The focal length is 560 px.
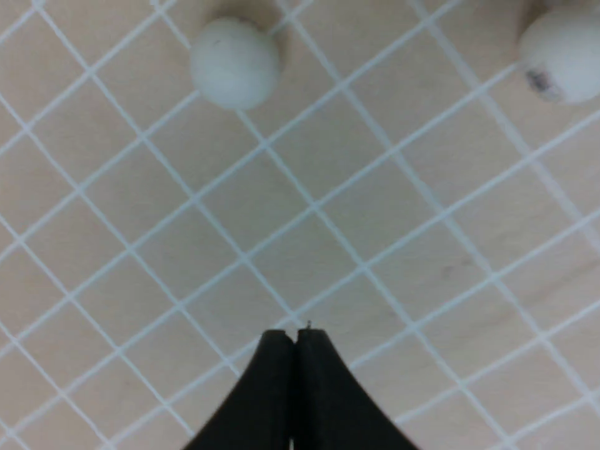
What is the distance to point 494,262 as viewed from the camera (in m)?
0.28

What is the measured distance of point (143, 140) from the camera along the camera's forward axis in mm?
287

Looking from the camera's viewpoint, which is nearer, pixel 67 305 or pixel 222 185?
pixel 222 185

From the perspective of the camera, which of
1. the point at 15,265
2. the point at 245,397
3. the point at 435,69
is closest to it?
the point at 245,397

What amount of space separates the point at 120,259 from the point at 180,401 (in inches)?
3.51

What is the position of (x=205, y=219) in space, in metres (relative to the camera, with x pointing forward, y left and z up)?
(0.293, 0.049, 0.003)

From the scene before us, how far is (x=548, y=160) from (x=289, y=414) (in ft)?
0.73

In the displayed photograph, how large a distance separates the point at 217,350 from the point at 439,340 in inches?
4.66

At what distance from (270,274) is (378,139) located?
0.291ft

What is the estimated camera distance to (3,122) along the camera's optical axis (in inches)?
11.51

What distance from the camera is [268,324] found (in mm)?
302

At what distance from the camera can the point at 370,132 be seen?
0.899 ft

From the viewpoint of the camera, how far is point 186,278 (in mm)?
301

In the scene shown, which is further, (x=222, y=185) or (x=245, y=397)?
(x=222, y=185)

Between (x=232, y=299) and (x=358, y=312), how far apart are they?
6.7 cm

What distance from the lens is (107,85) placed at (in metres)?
0.28

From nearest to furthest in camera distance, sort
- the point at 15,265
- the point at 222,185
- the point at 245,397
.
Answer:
the point at 245,397 → the point at 222,185 → the point at 15,265

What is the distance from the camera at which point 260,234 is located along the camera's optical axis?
0.955 ft

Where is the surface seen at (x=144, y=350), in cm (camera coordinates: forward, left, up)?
(31.5, 8.7, -7.1)

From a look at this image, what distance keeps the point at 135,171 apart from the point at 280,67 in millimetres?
93

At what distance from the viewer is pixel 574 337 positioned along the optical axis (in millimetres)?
285

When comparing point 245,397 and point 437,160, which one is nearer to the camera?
point 245,397

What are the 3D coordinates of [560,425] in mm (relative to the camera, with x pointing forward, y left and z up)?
(296, -134, -104)
